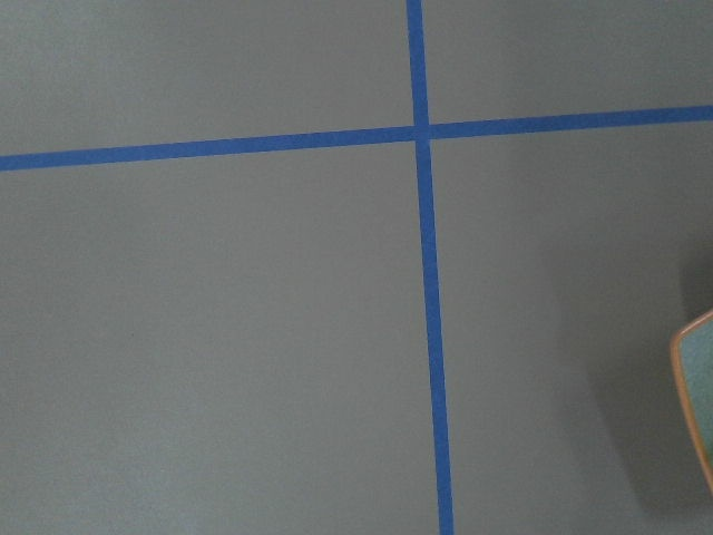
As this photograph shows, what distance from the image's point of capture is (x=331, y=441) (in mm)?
362

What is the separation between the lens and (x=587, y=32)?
0.343m

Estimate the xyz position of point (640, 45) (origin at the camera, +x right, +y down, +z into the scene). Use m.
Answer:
(0.189, -0.150, 0.343)

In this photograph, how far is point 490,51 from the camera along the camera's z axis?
34.4 centimetres

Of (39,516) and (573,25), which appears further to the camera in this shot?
(39,516)

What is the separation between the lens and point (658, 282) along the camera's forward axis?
35.3 cm

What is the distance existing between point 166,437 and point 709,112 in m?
0.433

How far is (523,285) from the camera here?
354 millimetres

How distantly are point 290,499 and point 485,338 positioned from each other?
0.584 ft

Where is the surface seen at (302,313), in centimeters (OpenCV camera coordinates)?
(-3.7, 3.0, 35.7)

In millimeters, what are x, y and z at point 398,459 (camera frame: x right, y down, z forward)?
(29, 133, 363)

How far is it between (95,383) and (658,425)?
39.4 centimetres

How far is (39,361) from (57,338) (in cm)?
2.1

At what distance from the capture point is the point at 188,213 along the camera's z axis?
1.158 feet

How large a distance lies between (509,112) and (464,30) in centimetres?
6.2

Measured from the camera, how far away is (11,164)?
0.352 metres

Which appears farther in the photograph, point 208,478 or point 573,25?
point 208,478

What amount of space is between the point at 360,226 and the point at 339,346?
0.274 feet

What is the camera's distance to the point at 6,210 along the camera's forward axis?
0.354 meters

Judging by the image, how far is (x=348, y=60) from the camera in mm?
345
